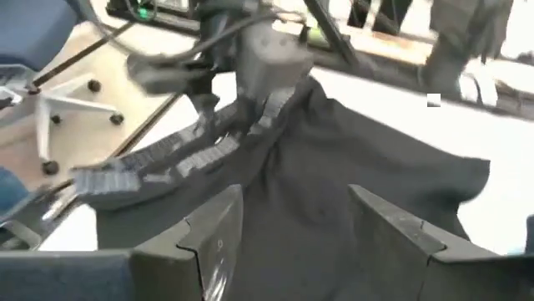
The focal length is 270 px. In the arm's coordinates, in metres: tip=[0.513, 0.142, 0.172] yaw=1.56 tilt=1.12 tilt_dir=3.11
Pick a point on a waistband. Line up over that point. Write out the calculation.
Waistband: pixel (167, 159)
Spot straight below the gripper: below the picture
Gap right in the picture ≈ -0.125 m
Gap up in the picture ≈ 0.152 m
Picture right, in the arm's axes = (cos(yaw), sin(yaw)) = (cos(1.56), sin(1.56)) = (0.011, 1.000)
Picture up, in the arm's axes = (-sin(yaw), cos(yaw)) = (-1.000, 0.011)
Move = gap right × picture right + gap up × picture up = -0.125 × (0.011, 1.000) + 0.152 × (-1.000, 0.011) = (-0.153, -0.123) m
Goal = tip + move = (0.513, 0.142) + (-0.153, -0.123) = (0.360, 0.019) m
Length of the move = √((-0.153)² + (-0.123)²) = 0.196 m
Lined up before moving (within 0.02 m)? 0.196 ≥ 0.02, so no
